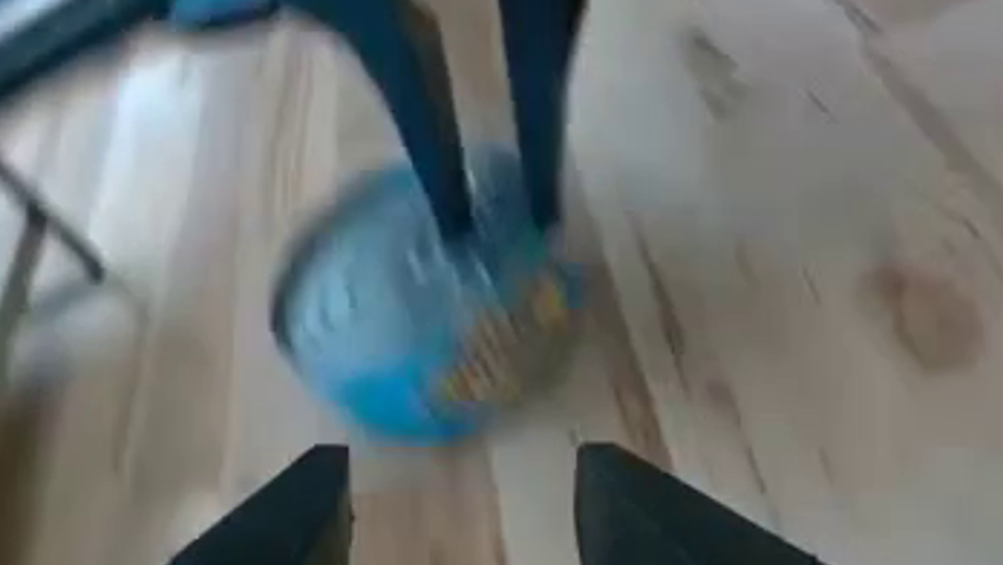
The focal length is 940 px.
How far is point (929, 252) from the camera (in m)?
0.222
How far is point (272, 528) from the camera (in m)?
0.080
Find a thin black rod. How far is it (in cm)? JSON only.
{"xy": [67, 237], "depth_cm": 39.1}
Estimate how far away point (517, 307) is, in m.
0.235
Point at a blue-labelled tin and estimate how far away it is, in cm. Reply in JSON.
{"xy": [428, 327], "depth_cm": 23.8}
